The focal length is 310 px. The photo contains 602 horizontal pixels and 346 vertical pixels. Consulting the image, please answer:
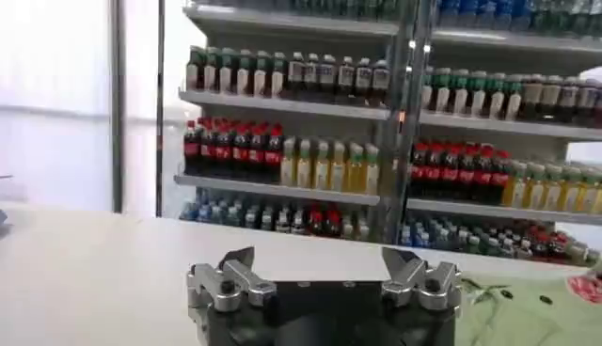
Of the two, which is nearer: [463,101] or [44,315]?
[44,315]

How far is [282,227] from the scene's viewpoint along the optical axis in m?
1.361

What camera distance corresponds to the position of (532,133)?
4.202 feet

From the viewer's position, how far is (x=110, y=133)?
1983mm

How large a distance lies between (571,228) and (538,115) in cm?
96.8

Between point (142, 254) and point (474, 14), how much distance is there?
4.871 feet

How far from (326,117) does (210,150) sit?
1.979 ft

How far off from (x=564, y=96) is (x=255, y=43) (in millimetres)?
1388

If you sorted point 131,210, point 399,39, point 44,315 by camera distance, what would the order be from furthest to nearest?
point 131,210, point 399,39, point 44,315

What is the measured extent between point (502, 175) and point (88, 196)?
7.966ft

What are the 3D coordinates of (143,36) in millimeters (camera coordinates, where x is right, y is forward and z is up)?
(-972, 1888, 864)

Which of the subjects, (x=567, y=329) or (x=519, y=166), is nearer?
(x=567, y=329)

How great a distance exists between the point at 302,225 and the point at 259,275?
910mm

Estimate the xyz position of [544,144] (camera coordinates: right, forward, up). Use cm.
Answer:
(126.2, 160.2, 17.1)

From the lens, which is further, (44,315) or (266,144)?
(266,144)

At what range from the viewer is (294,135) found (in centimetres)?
158.7

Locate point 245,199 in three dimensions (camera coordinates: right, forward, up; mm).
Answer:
(-282, 1571, -115)

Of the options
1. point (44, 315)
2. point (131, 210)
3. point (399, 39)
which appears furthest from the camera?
point (131, 210)

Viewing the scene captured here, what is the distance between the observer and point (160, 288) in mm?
406

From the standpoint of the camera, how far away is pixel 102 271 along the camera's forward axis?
433mm

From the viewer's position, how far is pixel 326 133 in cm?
159.1

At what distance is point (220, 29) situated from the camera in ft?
4.724

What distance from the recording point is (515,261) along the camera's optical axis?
598mm
